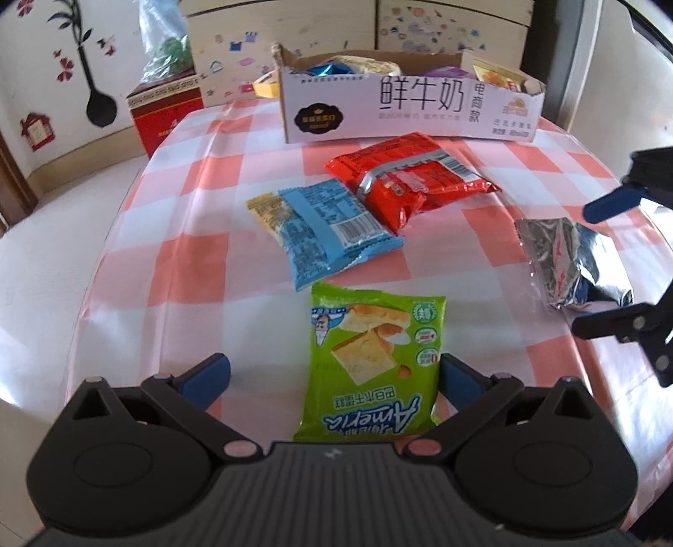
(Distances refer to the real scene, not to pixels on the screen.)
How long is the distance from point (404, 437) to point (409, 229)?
13.3 centimetres

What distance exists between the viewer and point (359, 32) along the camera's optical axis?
0.341 m

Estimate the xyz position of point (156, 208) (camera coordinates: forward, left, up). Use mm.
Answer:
(230, 149, 62)

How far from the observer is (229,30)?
312mm

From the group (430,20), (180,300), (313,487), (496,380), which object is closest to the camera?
(313,487)

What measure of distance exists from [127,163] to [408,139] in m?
1.034

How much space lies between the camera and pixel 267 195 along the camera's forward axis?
206mm

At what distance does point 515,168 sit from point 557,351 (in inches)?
7.52

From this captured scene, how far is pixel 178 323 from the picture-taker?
0.543ft

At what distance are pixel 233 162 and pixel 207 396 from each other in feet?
0.724

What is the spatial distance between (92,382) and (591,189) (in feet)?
1.371

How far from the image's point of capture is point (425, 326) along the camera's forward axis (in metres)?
0.146

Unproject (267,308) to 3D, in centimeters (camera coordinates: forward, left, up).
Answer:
(17.2, 3.7, -1.5)

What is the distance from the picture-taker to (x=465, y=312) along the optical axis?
166 mm

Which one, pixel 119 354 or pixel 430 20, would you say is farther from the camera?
pixel 430 20

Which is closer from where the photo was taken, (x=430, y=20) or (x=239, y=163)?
(x=239, y=163)

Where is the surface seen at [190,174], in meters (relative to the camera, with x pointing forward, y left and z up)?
(0.258, 0.132, 0.100)

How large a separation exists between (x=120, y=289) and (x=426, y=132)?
29.6cm

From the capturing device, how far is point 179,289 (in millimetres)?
179

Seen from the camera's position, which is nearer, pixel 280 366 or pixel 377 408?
pixel 377 408

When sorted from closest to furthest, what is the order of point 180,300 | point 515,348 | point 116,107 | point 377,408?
point 377,408
point 515,348
point 180,300
point 116,107

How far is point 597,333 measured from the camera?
123 millimetres

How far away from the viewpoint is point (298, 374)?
5.90 inches
